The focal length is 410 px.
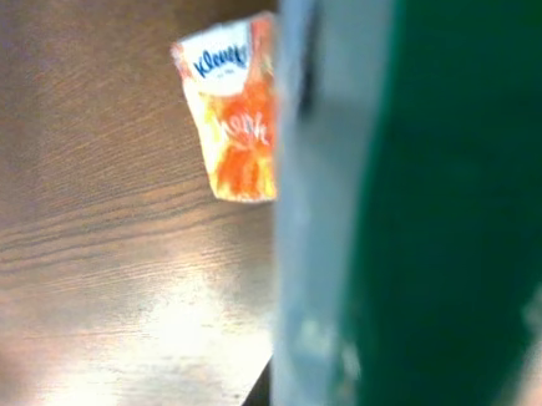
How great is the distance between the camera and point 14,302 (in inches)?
15.73

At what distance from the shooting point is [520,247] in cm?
15.9

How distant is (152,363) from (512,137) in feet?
0.99

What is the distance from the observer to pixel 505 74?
0.14 meters

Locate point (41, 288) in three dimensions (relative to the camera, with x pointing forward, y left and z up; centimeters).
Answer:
(36.6, 19.3, -7.3)

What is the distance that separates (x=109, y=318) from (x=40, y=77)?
0.18m

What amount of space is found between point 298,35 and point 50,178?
8.50 inches

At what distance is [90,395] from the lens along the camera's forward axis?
403 mm

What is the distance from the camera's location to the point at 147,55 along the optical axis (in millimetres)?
221

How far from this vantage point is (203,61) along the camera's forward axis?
0.575 feet

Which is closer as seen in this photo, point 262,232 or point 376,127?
point 376,127

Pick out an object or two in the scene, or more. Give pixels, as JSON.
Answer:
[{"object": "blurred bag", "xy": [471, 169]}]

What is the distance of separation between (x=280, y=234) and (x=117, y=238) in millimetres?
132

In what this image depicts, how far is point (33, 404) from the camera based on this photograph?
0.48 metres

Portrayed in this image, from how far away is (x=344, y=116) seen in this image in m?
0.17

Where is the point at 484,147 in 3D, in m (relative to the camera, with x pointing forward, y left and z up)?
(0.150, -0.084, 0.022)

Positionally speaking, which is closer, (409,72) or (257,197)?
(409,72)

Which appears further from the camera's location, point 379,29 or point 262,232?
point 262,232
